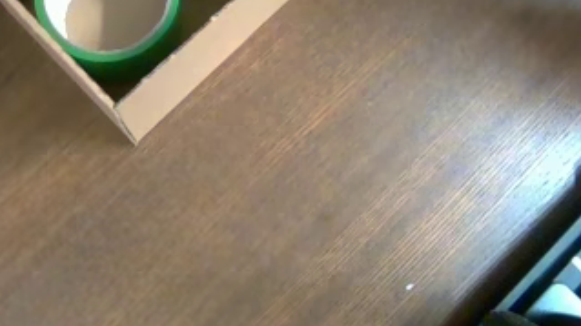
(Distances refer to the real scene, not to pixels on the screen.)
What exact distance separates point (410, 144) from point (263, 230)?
0.375ft

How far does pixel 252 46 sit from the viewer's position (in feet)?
1.332

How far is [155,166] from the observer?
15.21 inches

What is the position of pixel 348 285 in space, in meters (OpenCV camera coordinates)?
(0.036, 0.078, 0.394)

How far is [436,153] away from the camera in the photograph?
0.414m

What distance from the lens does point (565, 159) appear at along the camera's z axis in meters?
0.425

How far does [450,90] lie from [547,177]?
0.084 metres

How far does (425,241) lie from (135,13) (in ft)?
0.805

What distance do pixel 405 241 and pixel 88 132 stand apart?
221 millimetres

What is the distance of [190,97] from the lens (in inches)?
15.57

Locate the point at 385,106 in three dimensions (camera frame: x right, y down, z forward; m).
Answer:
(0.062, -0.038, 0.413)

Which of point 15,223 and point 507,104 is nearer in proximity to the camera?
point 15,223

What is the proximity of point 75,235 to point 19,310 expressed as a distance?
0.059 metres

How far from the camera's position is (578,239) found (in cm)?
40.2

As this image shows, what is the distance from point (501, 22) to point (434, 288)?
0.618 feet

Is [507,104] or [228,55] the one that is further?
[507,104]

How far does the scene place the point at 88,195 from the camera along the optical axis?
14.87 inches

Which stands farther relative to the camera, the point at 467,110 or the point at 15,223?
the point at 467,110

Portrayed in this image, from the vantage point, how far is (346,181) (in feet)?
1.322

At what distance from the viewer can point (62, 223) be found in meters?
0.373

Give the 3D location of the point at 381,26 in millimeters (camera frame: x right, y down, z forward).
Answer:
(61, -95, 420)
